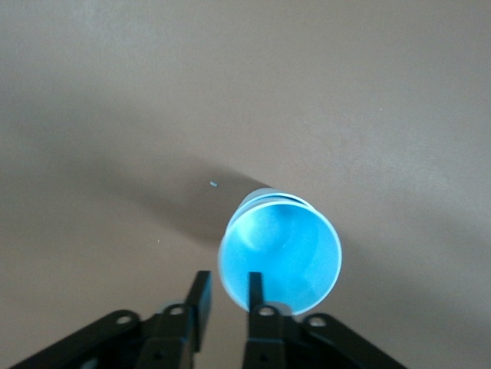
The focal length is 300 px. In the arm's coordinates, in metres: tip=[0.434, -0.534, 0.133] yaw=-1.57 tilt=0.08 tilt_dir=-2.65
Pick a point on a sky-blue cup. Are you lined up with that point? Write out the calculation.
Sky-blue cup: pixel (283, 257)
Where the gripper would land: (230, 274)
Error right in the image: about 0.047 m
Error up in the image: about -0.022 m, after correcting for the viewing angle (in raw pixels, the point is above the landing spot)
Image right, in the arm's axes = (cos(yaw), sin(yaw)) = (cos(-1.57), sin(-1.57)) = (0.001, -1.000)
Image up, in the arm's axes = (-sin(yaw), cos(yaw)) = (1.000, 0.001)
Move = error right * image right + error up * image up = 0.047 * (0.001, -1.000) + (-0.022) * (1.000, 0.001) = (-0.022, -0.047) m
New position = tip + move = (0.434, -0.534) + (-0.022, -0.047) = (0.412, -0.581) m
Length of the move = sqrt((-0.022)^2 + (-0.047)^2) = 0.052 m
Lined up (within 0.02 m)? 0.052 >= 0.02, so no
